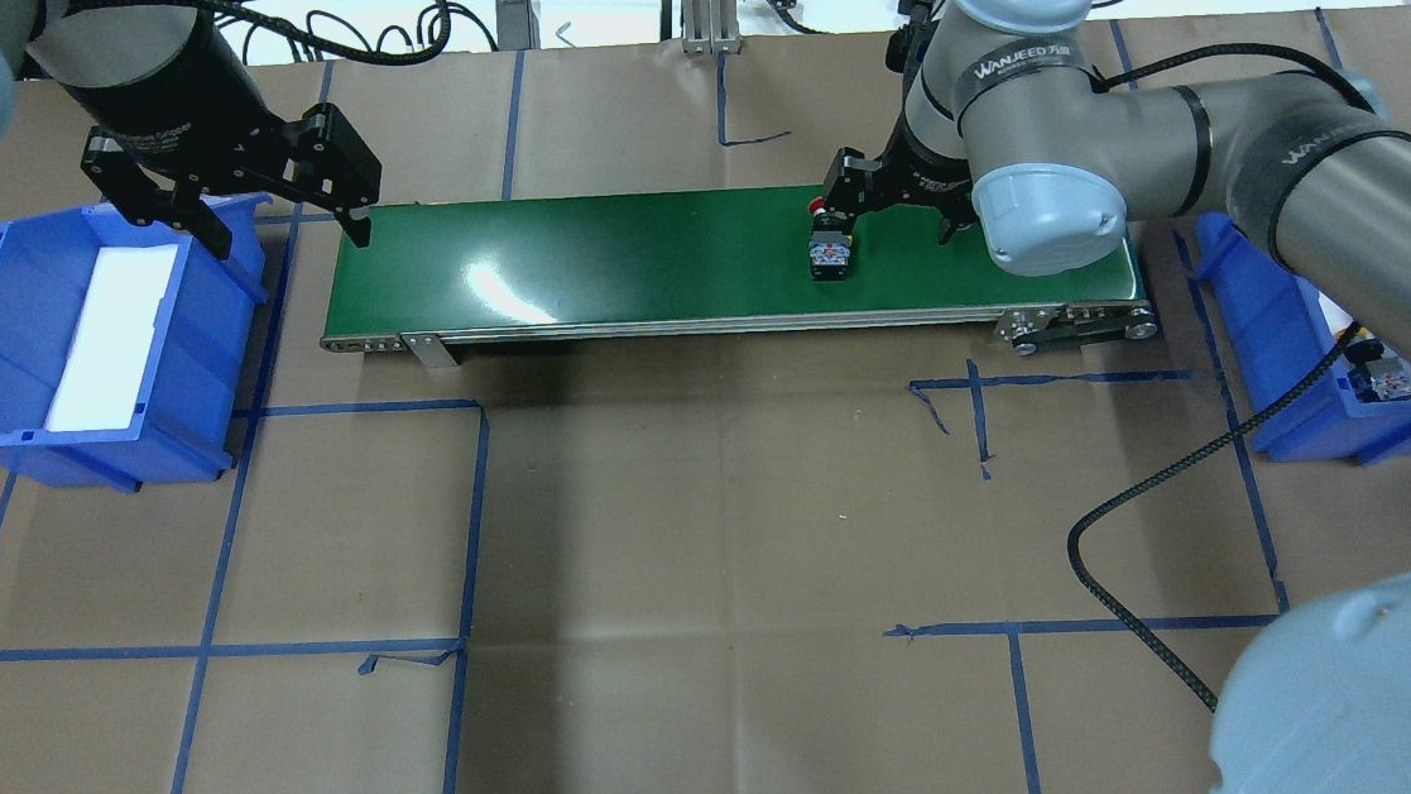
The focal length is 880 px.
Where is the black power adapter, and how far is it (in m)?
(517, 19), 1.212 m
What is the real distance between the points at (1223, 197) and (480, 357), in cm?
67.4
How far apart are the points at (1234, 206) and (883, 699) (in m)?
0.475
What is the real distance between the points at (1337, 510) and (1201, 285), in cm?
25.0
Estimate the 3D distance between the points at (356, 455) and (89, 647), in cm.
29.0
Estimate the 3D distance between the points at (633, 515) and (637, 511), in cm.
0.5
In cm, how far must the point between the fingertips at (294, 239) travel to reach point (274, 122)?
10.5
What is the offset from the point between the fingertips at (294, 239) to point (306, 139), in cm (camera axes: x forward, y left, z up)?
-8.8, -4.7, 3.8
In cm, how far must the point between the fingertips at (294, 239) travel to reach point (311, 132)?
11.8
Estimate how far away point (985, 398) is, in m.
0.870
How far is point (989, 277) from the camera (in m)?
0.842
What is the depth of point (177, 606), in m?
0.830
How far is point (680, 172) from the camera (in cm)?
100.0
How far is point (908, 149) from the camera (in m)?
0.642
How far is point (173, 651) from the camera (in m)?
0.808
